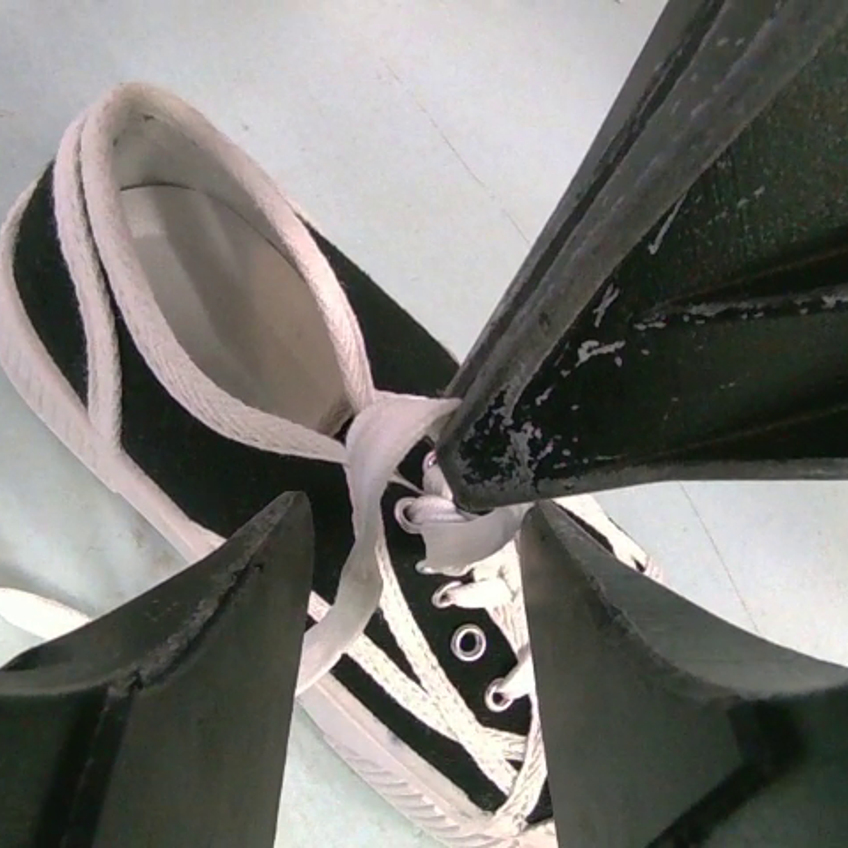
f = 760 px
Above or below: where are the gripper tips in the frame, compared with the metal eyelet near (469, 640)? Above
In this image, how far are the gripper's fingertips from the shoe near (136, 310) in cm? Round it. 7 centimeters
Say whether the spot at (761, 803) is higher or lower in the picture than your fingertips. Lower
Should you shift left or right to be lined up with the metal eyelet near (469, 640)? Right
